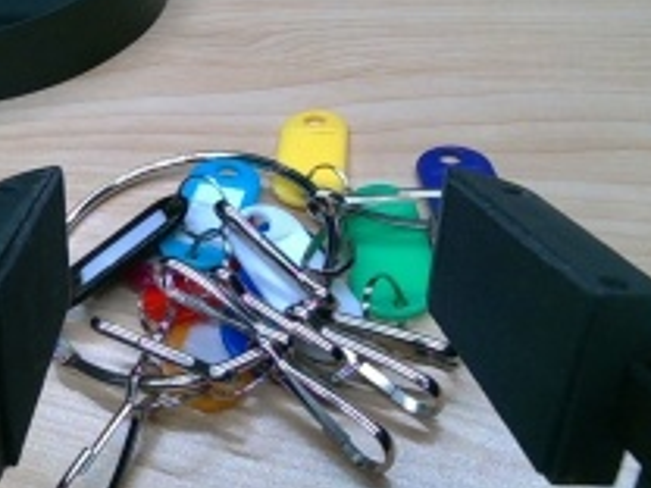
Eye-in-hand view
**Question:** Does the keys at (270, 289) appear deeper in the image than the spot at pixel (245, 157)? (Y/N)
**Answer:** N

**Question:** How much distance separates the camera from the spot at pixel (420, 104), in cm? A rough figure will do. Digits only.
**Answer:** 24

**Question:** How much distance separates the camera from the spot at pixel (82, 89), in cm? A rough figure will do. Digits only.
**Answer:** 25

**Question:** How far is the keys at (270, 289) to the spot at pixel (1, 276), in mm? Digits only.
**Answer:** 100

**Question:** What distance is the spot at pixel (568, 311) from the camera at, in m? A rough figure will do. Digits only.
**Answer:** 0.08

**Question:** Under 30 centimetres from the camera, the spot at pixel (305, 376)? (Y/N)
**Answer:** Y

